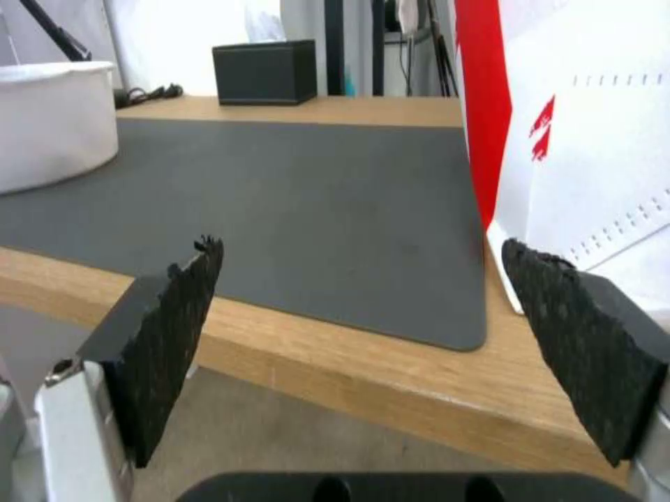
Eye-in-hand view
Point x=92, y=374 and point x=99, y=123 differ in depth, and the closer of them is point x=92, y=374.
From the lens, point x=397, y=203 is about 0.319 meters away.
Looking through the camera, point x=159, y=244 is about 0.279 meters away.
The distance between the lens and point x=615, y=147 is 0.158 meters.
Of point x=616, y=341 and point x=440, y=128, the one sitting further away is point x=440, y=128.
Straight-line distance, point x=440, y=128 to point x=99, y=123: 0.473 meters.
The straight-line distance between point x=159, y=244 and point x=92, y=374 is 0.231 meters.
